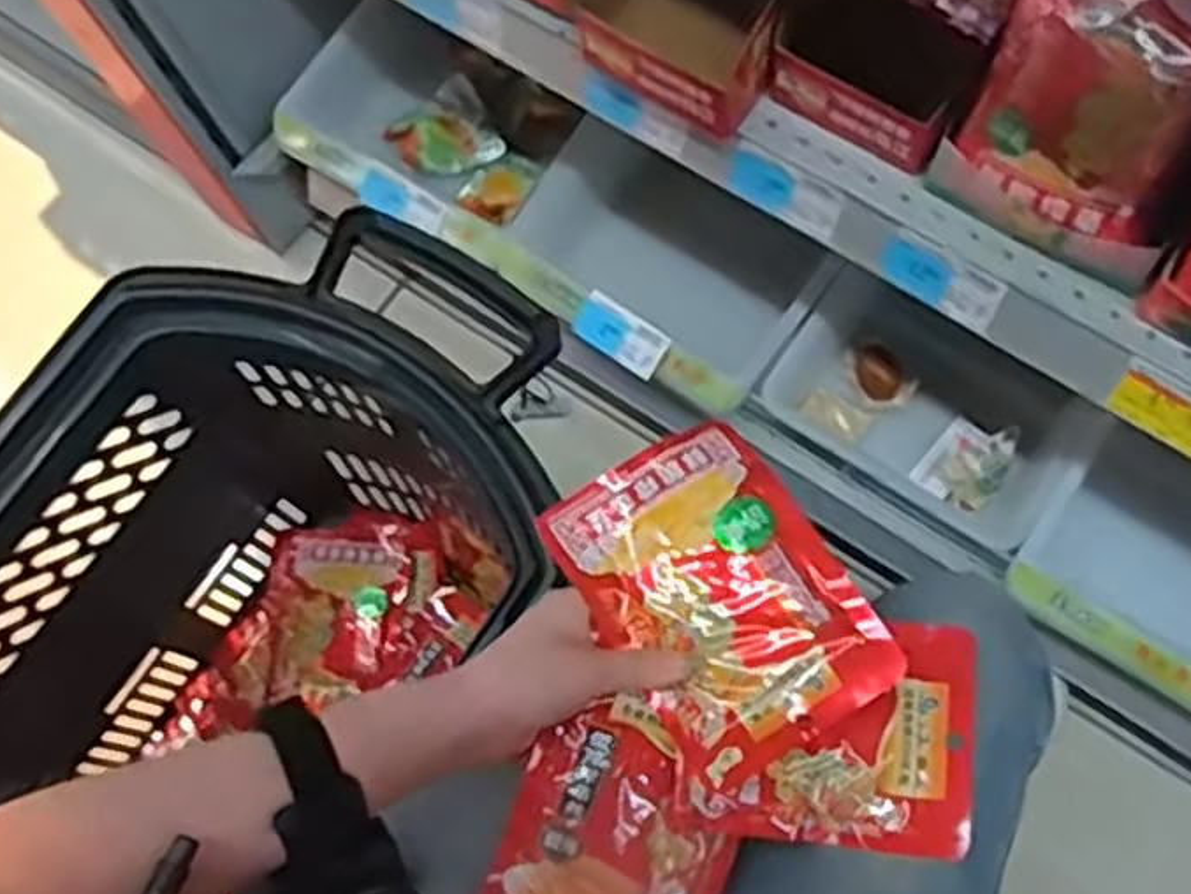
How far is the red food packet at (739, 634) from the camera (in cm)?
55.0
